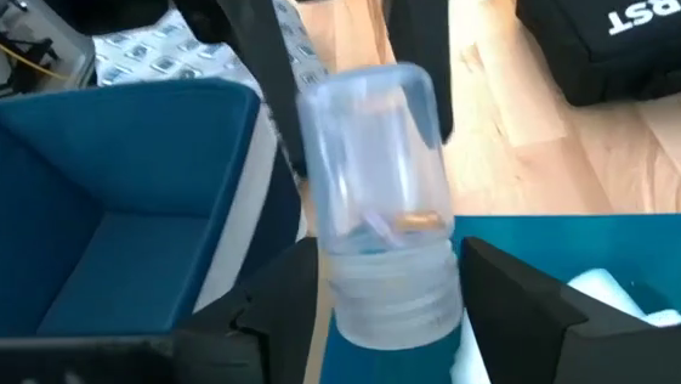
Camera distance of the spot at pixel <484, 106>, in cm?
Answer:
about 32.2 centimeters
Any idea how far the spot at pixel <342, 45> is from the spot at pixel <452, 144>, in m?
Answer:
about 0.185 meters
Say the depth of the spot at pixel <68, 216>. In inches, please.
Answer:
about 14.2 inches
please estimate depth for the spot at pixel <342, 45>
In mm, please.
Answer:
about 424 millimeters
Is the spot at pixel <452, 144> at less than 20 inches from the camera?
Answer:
yes
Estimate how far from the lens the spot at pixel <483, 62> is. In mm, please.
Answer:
about 348 millimeters
